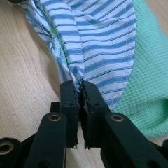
closer one? the striped cloth located at <97, 38> / the surface at <129, 84>
the surface at <129, 84>

closer to camera: the surface at <162, 23> or the surface at <7, 61>?
the surface at <7, 61>

How far away does the surface at <23, 100> sit from the point where this was shot?
approximately 11.2 cm

